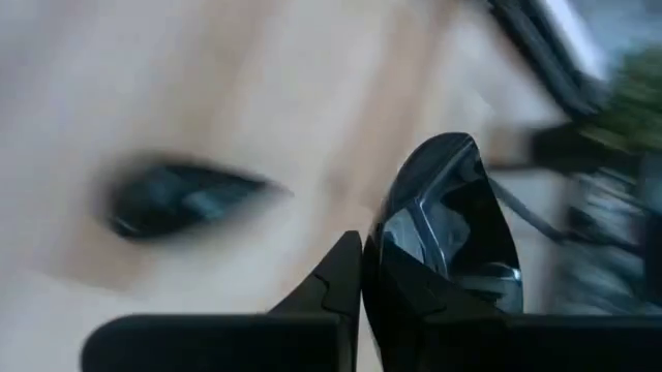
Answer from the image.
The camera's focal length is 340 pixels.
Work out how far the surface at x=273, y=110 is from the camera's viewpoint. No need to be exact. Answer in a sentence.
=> The surface at x=273, y=110 appears at a camera distance of 24 centimeters.
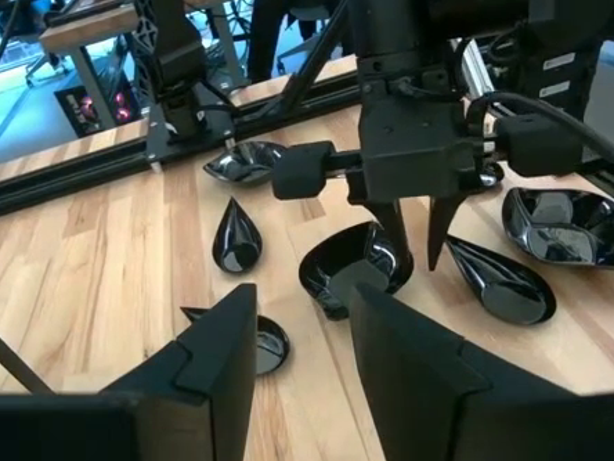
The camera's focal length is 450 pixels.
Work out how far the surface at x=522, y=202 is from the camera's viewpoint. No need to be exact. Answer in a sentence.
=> The surface at x=522, y=202 appears at a camera distance of 39 centimeters.
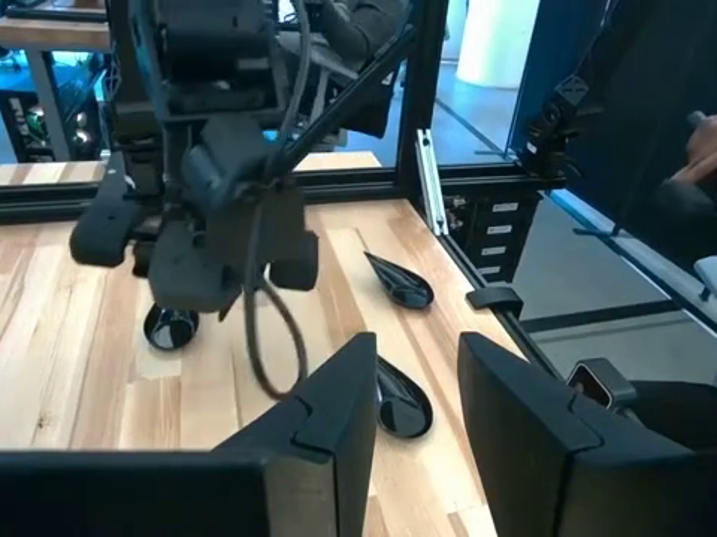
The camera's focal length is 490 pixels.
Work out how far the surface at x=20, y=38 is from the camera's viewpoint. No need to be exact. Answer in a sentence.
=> The surface at x=20, y=38 appears at a camera distance of 158 centimeters.
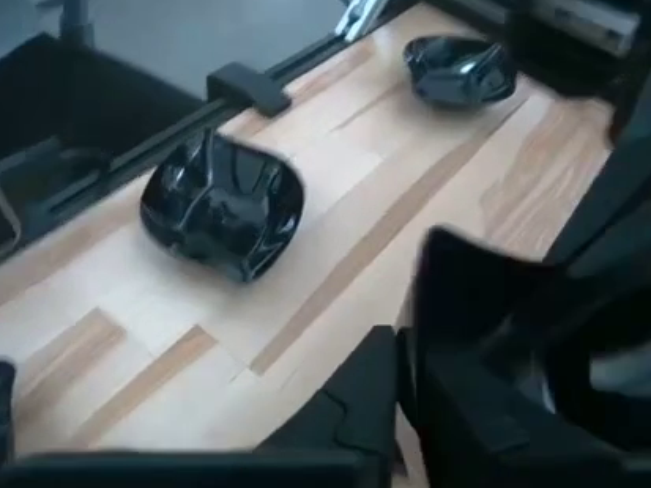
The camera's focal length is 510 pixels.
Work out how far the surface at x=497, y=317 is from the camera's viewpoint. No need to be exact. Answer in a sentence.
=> The surface at x=497, y=317 appears at a camera distance of 12 centimeters.
